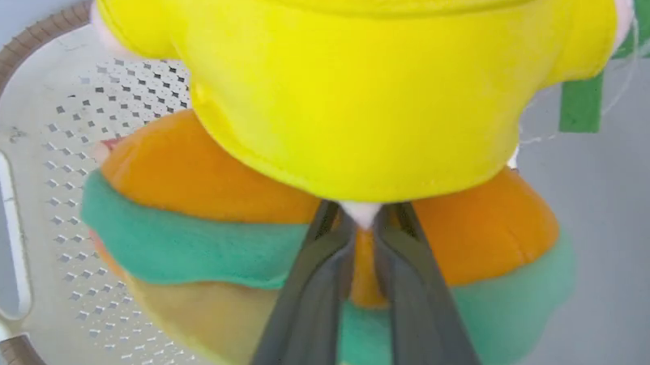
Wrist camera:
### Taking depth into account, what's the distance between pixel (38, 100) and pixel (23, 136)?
Measured in 3D, the distance from pixel (38, 100) to pixel (23, 136) is 2.5 centimeters.

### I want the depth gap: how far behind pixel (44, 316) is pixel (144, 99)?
Subtracting the depth of pixel (44, 316) from that of pixel (144, 99) gives 9.2 centimeters.

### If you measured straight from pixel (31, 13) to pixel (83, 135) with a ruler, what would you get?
The straight-line distance between pixel (31, 13) and pixel (83, 135) is 9.9 centimeters.

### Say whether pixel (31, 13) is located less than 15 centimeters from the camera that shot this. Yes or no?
no

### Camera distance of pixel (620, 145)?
The estimated depth of pixel (620, 145) from the camera is 38.2 centimeters.

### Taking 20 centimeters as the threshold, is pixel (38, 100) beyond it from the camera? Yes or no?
yes

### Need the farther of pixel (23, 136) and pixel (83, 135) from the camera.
Between pixel (23, 136) and pixel (83, 135), the object deeper in the scene is pixel (83, 135).

